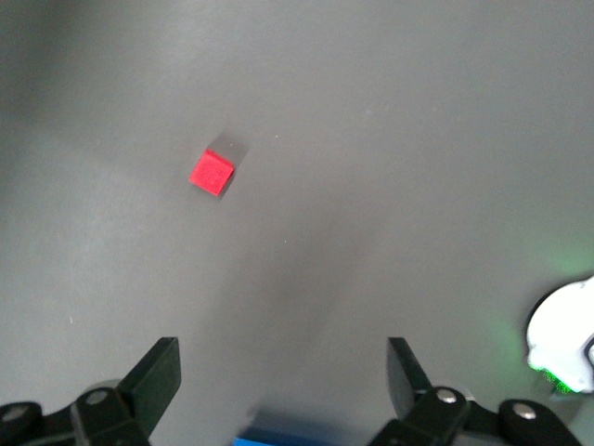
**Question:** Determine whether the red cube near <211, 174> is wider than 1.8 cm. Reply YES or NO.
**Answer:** YES.

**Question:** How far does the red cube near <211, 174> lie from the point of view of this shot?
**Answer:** 39.2 cm.

